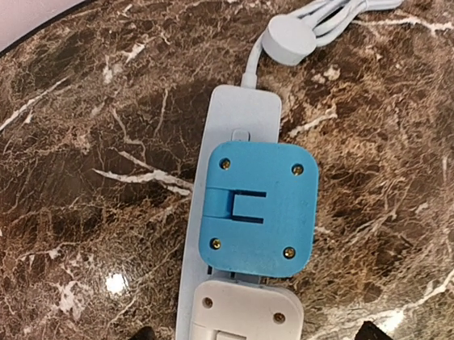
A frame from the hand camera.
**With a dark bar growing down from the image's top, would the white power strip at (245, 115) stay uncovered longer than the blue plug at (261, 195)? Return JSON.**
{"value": "no"}

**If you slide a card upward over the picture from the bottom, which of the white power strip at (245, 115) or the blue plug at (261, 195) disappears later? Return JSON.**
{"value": "the white power strip"}

